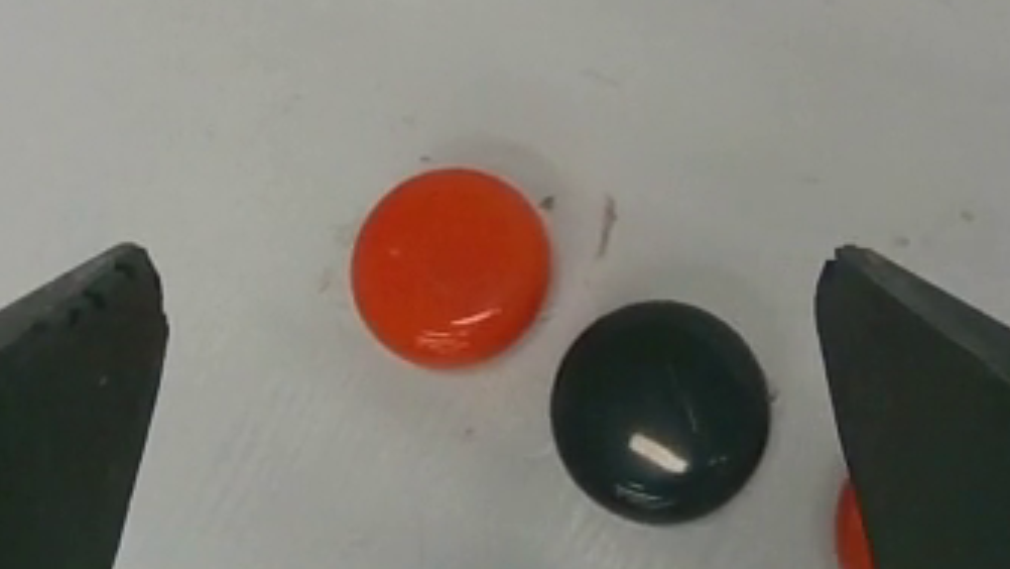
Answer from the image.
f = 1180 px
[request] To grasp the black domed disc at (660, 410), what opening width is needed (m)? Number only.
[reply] 0.048
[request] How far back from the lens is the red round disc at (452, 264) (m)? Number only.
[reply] 0.277
